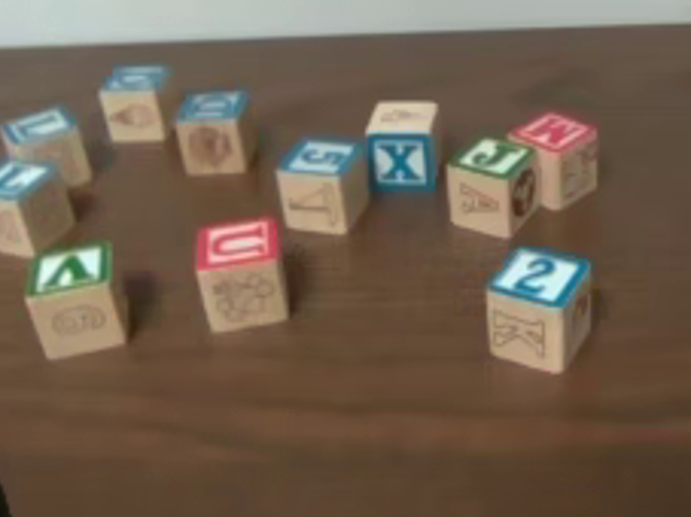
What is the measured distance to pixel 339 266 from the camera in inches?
16.56

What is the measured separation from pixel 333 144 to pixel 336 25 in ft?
0.67

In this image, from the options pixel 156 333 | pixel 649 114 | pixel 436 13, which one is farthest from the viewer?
pixel 436 13

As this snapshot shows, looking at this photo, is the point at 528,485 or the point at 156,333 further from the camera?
the point at 156,333

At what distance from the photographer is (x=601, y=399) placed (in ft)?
1.10

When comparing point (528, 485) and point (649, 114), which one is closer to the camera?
point (528, 485)

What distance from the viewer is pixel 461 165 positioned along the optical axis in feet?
1.37

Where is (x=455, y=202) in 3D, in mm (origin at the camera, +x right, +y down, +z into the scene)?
(49, -25, 427)

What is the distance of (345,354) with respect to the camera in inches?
14.76

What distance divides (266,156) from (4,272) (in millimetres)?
132

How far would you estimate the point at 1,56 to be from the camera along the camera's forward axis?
656 millimetres

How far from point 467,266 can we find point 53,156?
0.21 m

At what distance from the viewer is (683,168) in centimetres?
45.0

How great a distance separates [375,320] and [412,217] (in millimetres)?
72

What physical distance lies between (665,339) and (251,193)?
21.1 cm

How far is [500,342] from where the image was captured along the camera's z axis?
14.07 inches

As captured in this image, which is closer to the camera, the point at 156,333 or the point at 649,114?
the point at 156,333

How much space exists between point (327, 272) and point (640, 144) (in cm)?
17.3

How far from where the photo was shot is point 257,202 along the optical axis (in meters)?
0.47

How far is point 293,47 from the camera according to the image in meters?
0.62

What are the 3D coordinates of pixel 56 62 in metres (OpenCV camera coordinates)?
(-0.176, -0.123, 0.637)

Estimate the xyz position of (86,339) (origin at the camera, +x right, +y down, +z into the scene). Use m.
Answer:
(-0.095, 0.029, 0.394)

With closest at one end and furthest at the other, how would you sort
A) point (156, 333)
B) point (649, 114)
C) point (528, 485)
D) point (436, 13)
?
point (528, 485) < point (156, 333) < point (649, 114) < point (436, 13)
